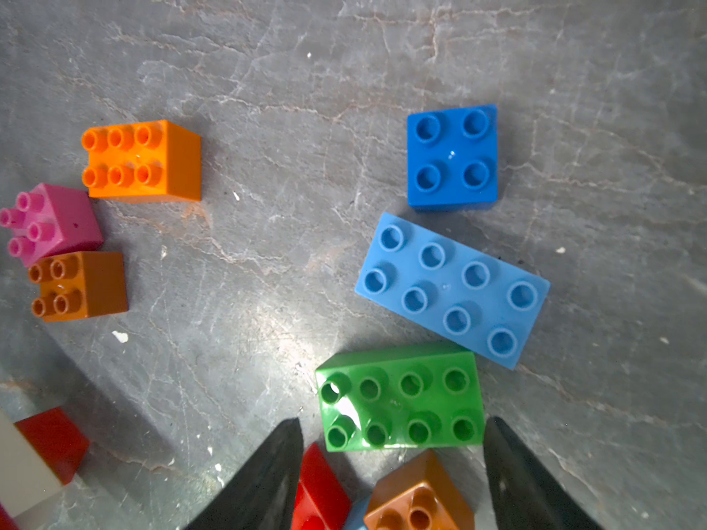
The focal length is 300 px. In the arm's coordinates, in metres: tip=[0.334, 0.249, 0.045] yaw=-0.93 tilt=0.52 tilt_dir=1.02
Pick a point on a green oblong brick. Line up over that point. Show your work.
Green oblong brick: pixel (402, 399)
Where the gripper would land: (401, 410)
Offset right in the image ≈ 0.000 m
Offset up in the image ≈ 0.004 m
Image right, in the arm's axes = (cos(yaw), sin(yaw)) = (cos(-0.93), sin(-0.93)) = (0.598, -0.802)
Image up, in the arm's axes = (-sin(yaw), cos(yaw)) = (0.802, 0.598)
Move = offset right × image right + offset up × image up = 0.000 × (0.598, -0.802) + 0.004 × (0.802, 0.598) = (0.003, 0.002) m
New position = tip + move = (0.334, 0.249) + (0.003, 0.002) = (0.337, 0.251) m
Length of the move = √(0.003² + 0.002²) = 0.004 m
Lined up to begin with (within 0.02 m)? 0.004 < 0.02, so yes
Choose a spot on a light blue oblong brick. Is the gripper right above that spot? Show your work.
Light blue oblong brick: pixel (452, 289)
Where the gripper would land: (401, 410)
Offset right in the image ≈ 0.019 m
Offset up in the image ≈ 0.042 m
Image right, in the arm's axes = (cos(yaw), sin(yaw)) = (cos(-0.93), sin(-0.93)) = (0.598, -0.802)
Image up, in the arm's axes = (-sin(yaw), cos(yaw)) = (0.802, 0.598)
Move = offset right × image right + offset up × image up = 0.019 × (0.598, -0.802) + 0.042 × (0.802, 0.598) = (0.045, 0.010) m
New position = tip + move = (0.334, 0.249) + (0.045, 0.010) = (0.379, 0.259) m
Length of the move = √(0.045² + 0.010²) = 0.046 m
Lined up (within 0.02 m)? 0.046 ≥ 0.02, so no
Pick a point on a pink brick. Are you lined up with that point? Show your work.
Pink brick: pixel (51, 222)
Where the gripper would land: (401, 410)
Offset right in the image ≈ -0.184 m
Offset up in the image ≈ 0.069 m
Image right, in the arm's axes = (cos(yaw), sin(yaw)) = (cos(-0.93), sin(-0.93)) = (0.598, -0.802)
Image up, in the arm's axes = (-sin(yaw), cos(yaw)) = (0.802, 0.598)
Move = offset right × image right + offset up × image up = -0.184 × (0.598, -0.802) + 0.069 × (0.802, 0.598) = (-0.055, 0.189) m
New position = tip + move = (0.334, 0.249) + (-0.055, 0.189) = (0.279, 0.438) m
Length of the move = √((-0.055)² + 0.189²) = 0.197 m
Lined up (within 0.02 m)? 0.197 ≥ 0.02, so no
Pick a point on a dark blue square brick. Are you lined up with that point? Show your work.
Dark blue square brick: pixel (452, 155)
Where the gripper would land: (401, 410)
Offset right in the image ≈ 0.018 m
Offset up in the image ≈ 0.086 m
Image right, in the arm's axes = (cos(yaw), sin(yaw)) = (cos(-0.93), sin(-0.93)) = (0.598, -0.802)
Image up, in the arm's axes = (-sin(yaw), cos(yaw)) = (0.802, 0.598)
Move = offset right × image right + offset up × image up = 0.018 × (0.598, -0.802) + 0.086 × (0.802, 0.598) = (0.080, 0.037) m
New position = tip + move = (0.334, 0.249) + (0.080, 0.037) = (0.414, 0.286) m
Length of the move = √(0.080² + 0.037²) = 0.088 m
Lined up (within 0.02 m)? 0.088 ≥ 0.02, so no
